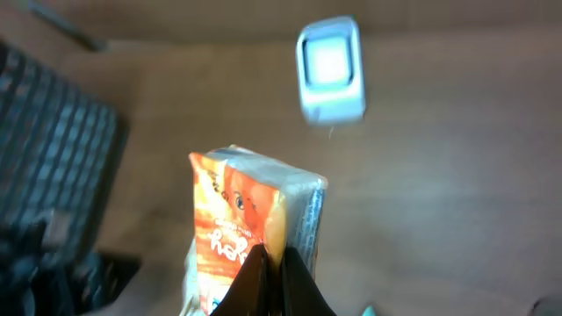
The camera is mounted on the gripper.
Operator: What depth does the camera see the spot at 492,89 at?
Robot: 15.3 in
Operator: What depth does the camera see the spot at 101,290 at?
Robot: 12.8 in
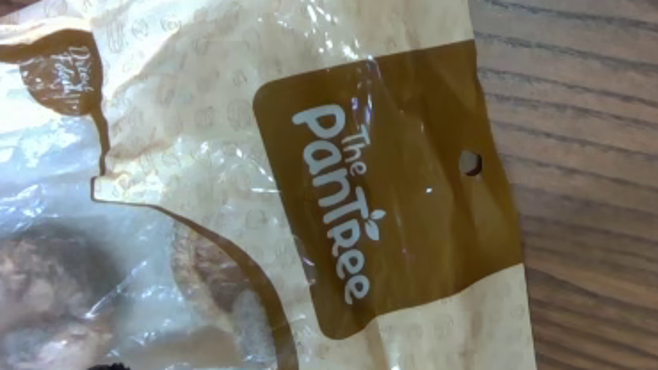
Operator: What depth does the camera see the spot at 582,116 at?
Robot: 6.4 in
Operator: What depth does the camera see the spot at 226,168 at?
Robot: 5.8 in
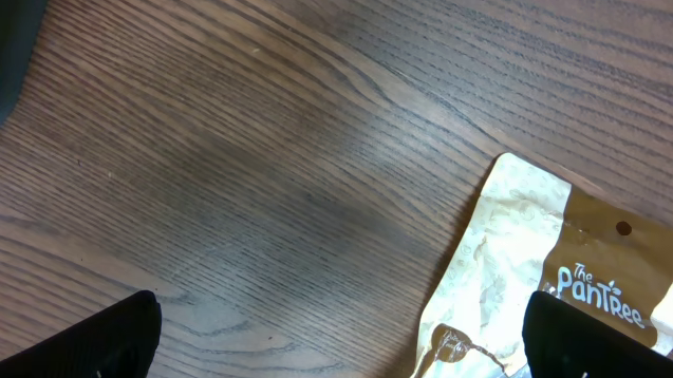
Operator: What depth does the camera see the pouch at 547,263 at?
Robot: 7.0 in
Operator: What depth does the camera see the spot at 209,208 at?
Robot: 7.5 in
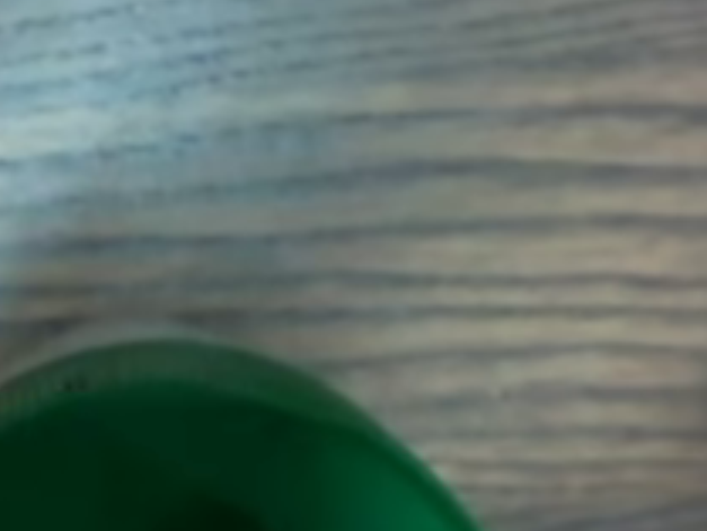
Operator: What depth does the camera see the spot at 116,96 at?
Robot: 6.8 in
Operator: What depth does the camera see the spot at 72,326 at?
Robot: 6.7 in
